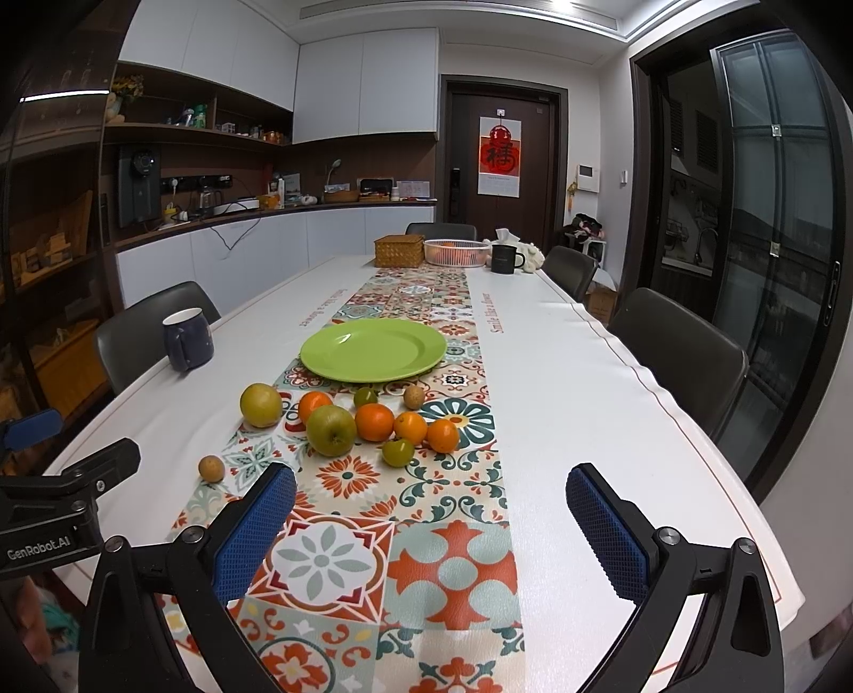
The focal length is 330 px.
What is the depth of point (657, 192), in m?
1.453
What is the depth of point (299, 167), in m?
2.065
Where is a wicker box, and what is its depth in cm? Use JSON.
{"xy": [395, 251], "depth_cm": 108.7}
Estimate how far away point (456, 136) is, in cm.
209.6
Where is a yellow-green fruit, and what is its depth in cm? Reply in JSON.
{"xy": [259, 400], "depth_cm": 31.3}
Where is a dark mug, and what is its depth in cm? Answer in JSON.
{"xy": [187, 335], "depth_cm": 41.7}
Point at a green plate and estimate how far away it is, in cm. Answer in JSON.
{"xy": [380, 349], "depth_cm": 50.4}
